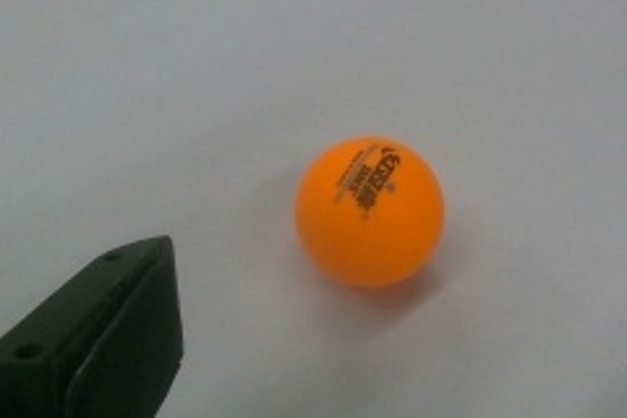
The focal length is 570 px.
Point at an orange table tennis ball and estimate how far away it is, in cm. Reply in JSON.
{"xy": [372, 212], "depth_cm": 13.5}
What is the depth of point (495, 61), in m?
0.22
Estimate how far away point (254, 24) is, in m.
0.22
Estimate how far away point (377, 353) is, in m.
0.15
